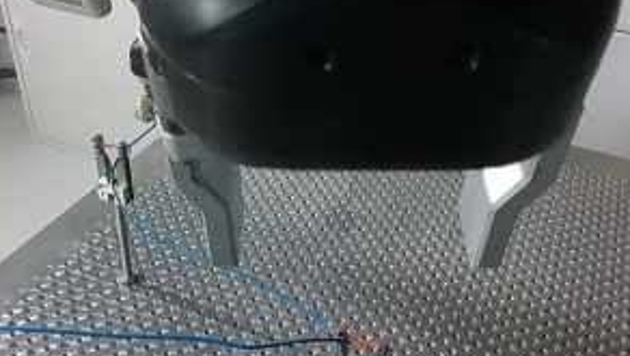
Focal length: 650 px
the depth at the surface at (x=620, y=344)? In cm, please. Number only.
65.0
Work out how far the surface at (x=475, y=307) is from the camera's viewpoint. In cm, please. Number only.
67.8
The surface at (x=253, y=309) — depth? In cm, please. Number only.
65.2
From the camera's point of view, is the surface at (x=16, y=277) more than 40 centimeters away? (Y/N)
Y
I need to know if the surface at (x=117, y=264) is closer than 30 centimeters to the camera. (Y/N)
N
